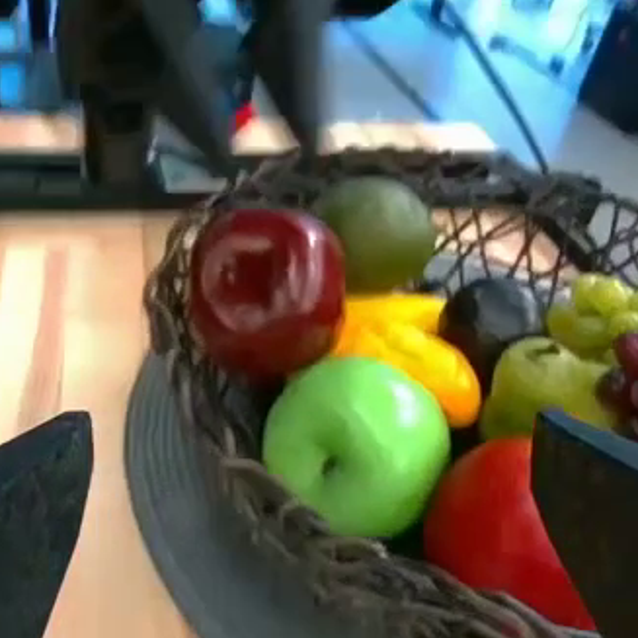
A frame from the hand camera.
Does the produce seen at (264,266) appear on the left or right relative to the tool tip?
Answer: Left.
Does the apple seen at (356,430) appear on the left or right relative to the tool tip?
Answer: Right.
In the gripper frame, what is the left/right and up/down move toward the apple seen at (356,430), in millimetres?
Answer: Right 26 mm; down 69 mm.
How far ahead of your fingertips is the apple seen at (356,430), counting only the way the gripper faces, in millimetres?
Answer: 130 mm.
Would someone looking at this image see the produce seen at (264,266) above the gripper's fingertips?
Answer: Yes.
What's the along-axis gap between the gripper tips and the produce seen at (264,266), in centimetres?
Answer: 17.7 cm.
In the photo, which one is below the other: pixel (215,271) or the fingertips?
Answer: The fingertips.
